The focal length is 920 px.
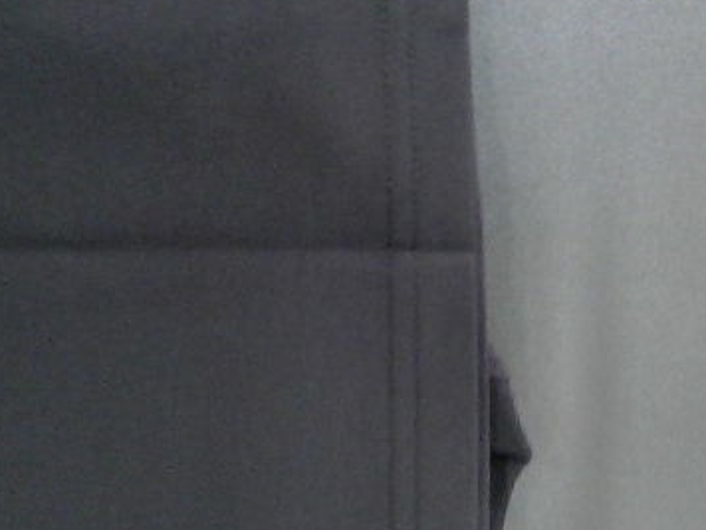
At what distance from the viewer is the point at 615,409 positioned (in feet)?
0.73

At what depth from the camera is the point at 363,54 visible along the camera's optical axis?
0.733 feet

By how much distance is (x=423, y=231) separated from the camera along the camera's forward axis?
21.9 cm

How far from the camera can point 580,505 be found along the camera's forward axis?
22.0cm

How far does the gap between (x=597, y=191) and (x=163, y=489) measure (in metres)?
0.13

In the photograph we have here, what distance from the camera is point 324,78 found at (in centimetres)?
22.3

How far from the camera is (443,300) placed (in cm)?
21.7

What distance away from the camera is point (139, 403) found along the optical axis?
216 millimetres

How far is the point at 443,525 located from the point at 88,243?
0.11 metres

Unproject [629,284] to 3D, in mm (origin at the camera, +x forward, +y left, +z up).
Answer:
(223, -68, -5)

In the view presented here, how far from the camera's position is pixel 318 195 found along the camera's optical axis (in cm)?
22.0

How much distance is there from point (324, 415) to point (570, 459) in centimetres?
6.1

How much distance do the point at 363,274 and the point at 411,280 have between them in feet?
0.04

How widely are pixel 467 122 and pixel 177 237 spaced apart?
75 millimetres

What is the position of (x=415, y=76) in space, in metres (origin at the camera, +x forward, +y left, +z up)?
(0.223, -0.015, 0.045)

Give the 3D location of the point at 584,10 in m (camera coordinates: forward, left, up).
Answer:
(0.227, -0.056, 0.062)

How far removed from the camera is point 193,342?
0.22m

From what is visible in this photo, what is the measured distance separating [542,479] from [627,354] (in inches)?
1.46
